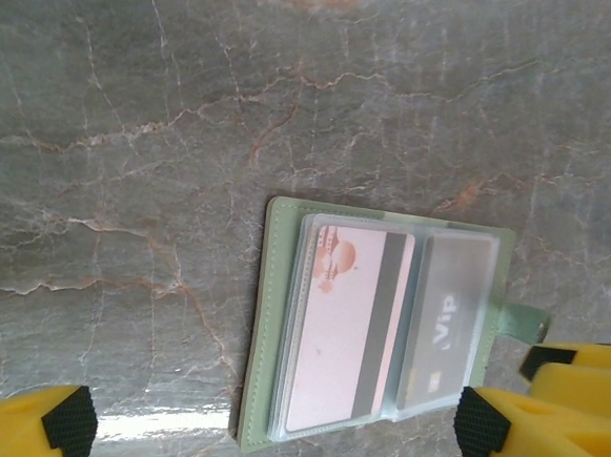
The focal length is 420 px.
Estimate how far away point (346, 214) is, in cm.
17.6
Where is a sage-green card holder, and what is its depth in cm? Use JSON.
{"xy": [523, 323], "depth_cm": 23.7}
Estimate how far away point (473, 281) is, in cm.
21.4
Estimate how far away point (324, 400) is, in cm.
17.6
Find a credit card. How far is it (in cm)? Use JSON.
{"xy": [352, 307], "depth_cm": 17.3}
